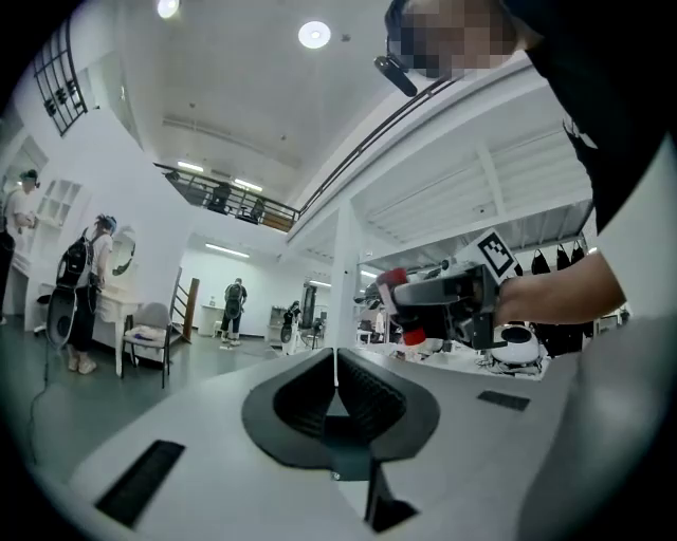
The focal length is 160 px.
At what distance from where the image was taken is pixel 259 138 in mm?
3774

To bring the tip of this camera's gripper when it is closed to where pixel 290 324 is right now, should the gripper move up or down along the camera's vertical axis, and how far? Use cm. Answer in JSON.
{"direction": "down", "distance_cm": 141.6}

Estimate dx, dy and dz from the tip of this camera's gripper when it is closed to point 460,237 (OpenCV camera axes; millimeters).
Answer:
(791, -266, 752)

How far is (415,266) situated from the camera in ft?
5.105

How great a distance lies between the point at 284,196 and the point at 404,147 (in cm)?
625.5

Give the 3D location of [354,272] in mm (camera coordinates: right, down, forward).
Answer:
(191, 19, 1599)

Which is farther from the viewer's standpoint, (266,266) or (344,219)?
(266,266)

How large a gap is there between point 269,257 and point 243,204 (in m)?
1.719

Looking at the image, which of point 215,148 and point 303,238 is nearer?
point 303,238

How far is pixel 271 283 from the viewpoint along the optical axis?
15.134 feet

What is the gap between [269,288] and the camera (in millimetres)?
4561

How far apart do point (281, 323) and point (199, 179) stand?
4731 mm

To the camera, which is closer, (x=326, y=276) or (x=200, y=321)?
(x=200, y=321)

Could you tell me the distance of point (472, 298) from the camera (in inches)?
6.12

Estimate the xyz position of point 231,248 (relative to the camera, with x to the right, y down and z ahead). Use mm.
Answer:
(-2913, -597, 3969)

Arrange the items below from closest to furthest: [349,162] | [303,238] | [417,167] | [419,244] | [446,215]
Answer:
[419,244]
[417,167]
[446,215]
[349,162]
[303,238]

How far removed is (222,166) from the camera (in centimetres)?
458.3

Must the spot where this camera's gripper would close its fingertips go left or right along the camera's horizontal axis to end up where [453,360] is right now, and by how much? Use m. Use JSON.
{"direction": "right", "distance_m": 0.787}

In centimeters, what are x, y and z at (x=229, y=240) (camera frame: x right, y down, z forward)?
(-270.6, -75.9, 358.0)

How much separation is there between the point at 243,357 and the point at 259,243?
2648 mm

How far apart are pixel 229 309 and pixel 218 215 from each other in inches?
85.38

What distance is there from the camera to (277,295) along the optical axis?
4670mm

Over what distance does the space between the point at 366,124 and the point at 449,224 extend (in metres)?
2.692

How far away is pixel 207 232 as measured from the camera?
3236mm

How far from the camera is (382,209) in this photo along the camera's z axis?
230.9 cm

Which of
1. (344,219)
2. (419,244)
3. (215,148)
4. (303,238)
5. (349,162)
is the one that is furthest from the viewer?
(215,148)

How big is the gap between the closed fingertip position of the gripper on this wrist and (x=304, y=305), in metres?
5.432
